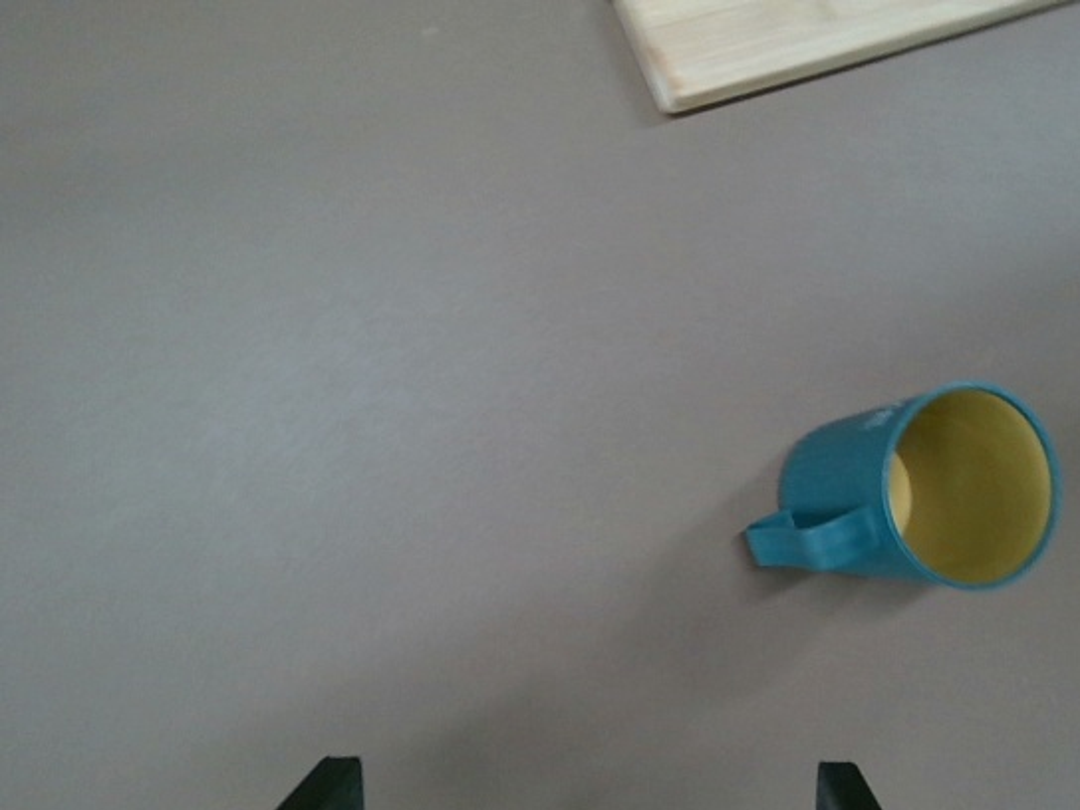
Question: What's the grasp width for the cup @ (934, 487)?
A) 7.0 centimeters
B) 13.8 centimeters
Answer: A)

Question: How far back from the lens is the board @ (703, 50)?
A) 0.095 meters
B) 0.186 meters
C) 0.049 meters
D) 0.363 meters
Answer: D)

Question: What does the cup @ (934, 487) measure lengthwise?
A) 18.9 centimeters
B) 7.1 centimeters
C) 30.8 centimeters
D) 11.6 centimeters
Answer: D)

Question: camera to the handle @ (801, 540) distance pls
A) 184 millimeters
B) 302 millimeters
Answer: B)

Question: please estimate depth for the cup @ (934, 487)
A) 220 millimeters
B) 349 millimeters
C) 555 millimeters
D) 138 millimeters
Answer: B)

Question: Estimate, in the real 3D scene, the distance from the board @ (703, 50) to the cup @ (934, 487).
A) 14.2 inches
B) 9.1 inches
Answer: B)

